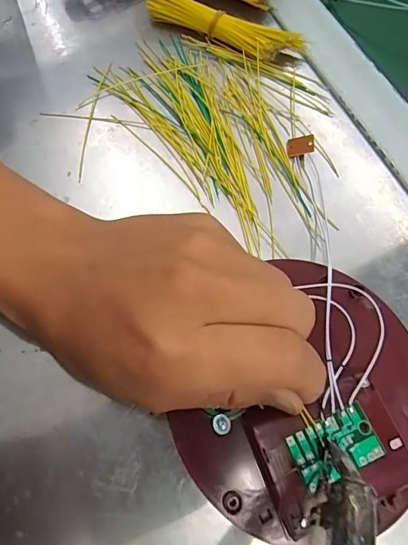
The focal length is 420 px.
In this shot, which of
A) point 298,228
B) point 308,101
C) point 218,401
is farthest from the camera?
point 308,101

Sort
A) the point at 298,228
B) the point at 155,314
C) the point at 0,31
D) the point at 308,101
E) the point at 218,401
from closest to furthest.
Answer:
the point at 155,314 < the point at 218,401 < the point at 298,228 < the point at 308,101 < the point at 0,31

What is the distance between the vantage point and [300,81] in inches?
10.61

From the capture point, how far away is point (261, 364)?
153mm

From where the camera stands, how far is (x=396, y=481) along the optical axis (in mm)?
193

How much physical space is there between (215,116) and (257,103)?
3.1 cm

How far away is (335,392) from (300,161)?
0.134 m

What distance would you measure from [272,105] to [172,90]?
0.067 meters

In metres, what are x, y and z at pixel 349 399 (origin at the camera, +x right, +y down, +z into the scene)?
(0.062, 0.052, 0.196)

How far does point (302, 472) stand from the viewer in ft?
0.616

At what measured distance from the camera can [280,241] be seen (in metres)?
0.239

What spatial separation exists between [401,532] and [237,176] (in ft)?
0.597

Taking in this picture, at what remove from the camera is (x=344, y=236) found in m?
0.242

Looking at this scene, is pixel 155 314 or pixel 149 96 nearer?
pixel 155 314

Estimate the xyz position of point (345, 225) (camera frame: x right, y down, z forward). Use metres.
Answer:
(0.081, -0.029, 0.243)

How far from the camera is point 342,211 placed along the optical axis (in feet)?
0.804

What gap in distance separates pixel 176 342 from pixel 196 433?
0.081 m

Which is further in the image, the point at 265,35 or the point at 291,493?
the point at 265,35

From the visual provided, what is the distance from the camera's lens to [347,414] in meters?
0.194

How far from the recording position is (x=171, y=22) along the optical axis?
0.917 feet

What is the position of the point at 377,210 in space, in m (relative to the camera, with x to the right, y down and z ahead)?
(0.101, -0.037, 0.247)

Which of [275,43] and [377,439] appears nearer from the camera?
[377,439]

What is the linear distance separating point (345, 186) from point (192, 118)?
0.341ft
